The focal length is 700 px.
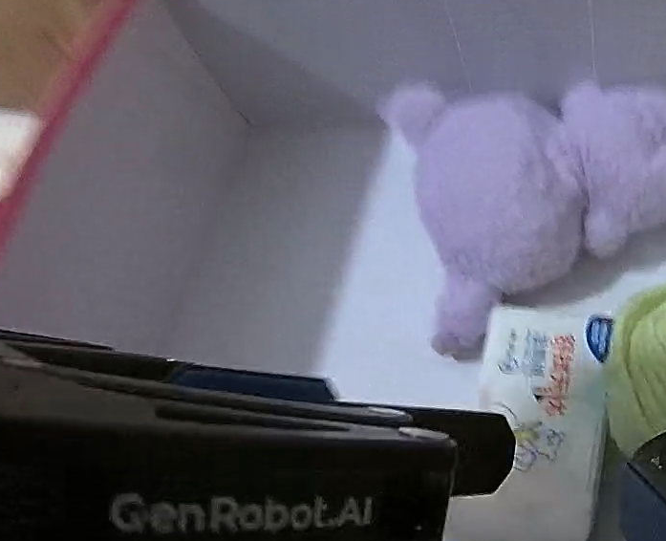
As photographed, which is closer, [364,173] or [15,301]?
[15,301]

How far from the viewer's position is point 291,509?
3.03 inches

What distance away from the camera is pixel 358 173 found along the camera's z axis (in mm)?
305

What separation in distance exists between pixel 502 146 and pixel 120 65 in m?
0.147

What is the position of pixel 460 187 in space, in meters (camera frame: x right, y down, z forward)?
(0.044, -0.029, 0.247)

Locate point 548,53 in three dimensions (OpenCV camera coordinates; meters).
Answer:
(0.075, -0.079, 0.238)

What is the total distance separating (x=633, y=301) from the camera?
0.186 metres

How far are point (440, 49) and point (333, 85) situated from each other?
2.22 inches

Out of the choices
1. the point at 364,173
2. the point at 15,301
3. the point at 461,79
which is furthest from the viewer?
the point at 364,173

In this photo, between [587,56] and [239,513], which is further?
[587,56]

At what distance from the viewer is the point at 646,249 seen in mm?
236

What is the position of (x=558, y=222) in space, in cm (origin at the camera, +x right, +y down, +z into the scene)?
(7.4, -1.6, 22.7)

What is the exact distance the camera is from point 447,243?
0.811ft

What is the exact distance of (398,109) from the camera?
0.281m

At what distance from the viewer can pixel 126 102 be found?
10.40 inches

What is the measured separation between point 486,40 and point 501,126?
33mm

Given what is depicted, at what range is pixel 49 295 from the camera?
0.784 ft

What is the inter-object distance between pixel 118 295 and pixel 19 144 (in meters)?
0.205

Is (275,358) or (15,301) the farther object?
(275,358)

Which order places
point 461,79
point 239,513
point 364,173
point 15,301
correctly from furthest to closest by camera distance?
point 364,173 > point 461,79 > point 15,301 > point 239,513

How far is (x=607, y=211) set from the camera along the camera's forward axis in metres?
0.224

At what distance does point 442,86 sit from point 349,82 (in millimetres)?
41
